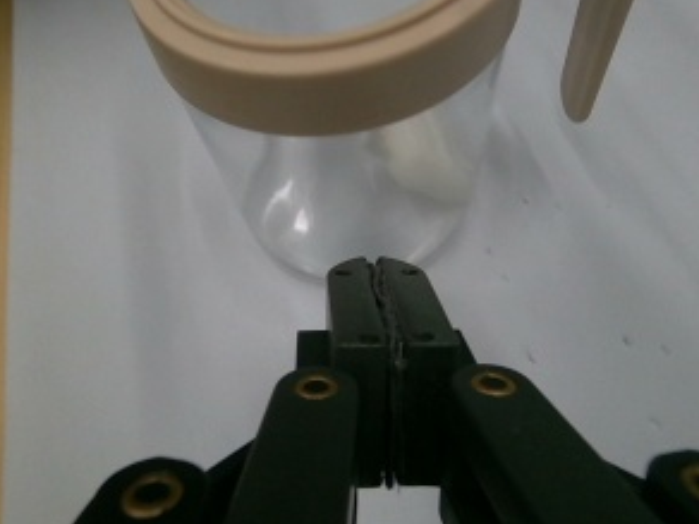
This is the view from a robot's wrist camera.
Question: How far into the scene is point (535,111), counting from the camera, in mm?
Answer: 190

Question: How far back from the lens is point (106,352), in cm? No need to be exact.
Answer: 16

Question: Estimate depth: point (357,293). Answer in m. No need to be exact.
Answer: 0.09

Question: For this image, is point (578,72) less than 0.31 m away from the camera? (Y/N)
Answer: Y

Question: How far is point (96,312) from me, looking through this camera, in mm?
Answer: 169

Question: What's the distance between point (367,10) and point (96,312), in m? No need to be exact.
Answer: 0.16

